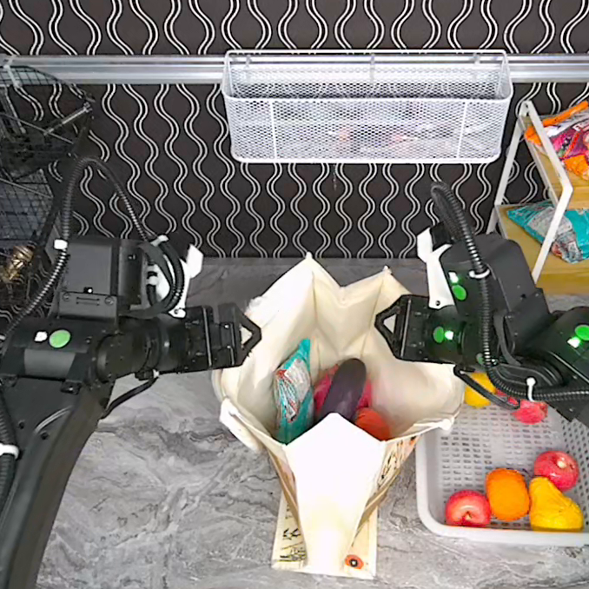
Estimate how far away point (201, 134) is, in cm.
106.8
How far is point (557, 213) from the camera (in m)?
0.848
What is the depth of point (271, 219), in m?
1.207
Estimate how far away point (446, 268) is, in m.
0.544
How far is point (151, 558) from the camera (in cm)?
88.2
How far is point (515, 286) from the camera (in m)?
0.536
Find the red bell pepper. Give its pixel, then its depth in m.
(367, 417), 0.912 m
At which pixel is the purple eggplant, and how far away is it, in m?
(350, 377), 0.932 m
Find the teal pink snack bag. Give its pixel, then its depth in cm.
(294, 381), 87.5 cm
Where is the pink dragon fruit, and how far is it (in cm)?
(322, 384), 95.9 cm
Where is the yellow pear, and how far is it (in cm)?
(551, 509), 86.0 cm
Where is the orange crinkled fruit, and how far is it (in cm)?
(508, 488), 88.2 cm
